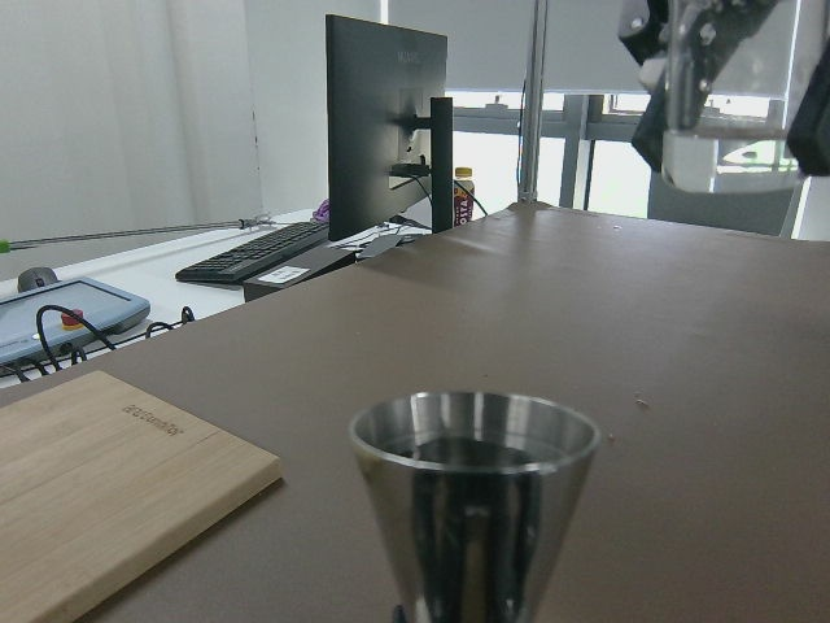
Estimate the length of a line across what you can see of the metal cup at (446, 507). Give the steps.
Physical size ≈ 3.6 cm
Endpoints: (374, 507), (573, 507)
Apparent size = 573 − 374 = 199 px
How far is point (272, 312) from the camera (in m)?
0.739
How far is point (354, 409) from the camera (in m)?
0.528
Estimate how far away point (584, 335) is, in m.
0.681
